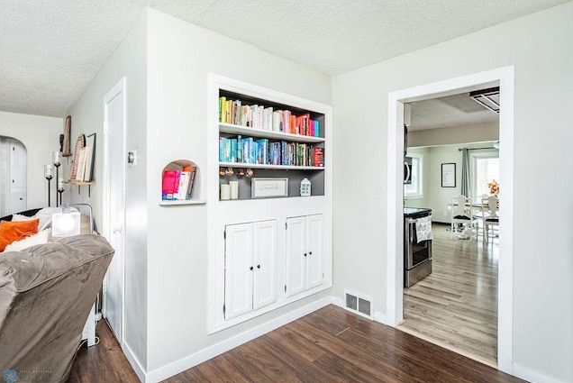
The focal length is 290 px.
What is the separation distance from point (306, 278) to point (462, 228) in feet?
21.2

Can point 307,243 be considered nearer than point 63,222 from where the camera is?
No

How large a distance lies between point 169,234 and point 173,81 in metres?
1.07

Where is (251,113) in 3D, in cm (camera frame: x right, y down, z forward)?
(-30, -68, 257)

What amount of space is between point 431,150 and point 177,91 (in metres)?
8.97

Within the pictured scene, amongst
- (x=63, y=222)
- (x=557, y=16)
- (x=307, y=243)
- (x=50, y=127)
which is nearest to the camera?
(x=557, y=16)

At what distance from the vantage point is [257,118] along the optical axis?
8.52ft

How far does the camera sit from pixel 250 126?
2.55 meters

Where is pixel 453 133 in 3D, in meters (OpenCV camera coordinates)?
(3.70, -1.28, 6.51)

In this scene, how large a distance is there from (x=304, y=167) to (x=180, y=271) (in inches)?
59.4

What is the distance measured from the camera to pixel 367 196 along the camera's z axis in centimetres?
294

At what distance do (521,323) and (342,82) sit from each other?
101 inches

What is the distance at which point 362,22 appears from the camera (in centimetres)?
212

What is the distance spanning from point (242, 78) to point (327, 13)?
0.83 meters

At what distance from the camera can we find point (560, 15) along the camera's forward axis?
6.25ft

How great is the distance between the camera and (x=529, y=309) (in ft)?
6.64

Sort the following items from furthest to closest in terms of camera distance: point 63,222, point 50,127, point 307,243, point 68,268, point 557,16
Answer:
1. point 50,127
2. point 307,243
3. point 63,222
4. point 557,16
5. point 68,268

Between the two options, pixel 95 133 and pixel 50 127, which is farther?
pixel 50 127

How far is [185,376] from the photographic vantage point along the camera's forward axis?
80.7 inches

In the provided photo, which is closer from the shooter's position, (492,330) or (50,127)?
(492,330)

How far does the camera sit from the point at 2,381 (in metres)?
1.24

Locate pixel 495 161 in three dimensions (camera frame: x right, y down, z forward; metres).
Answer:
(5.75, -0.82, 8.09)

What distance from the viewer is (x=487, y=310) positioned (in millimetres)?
3069
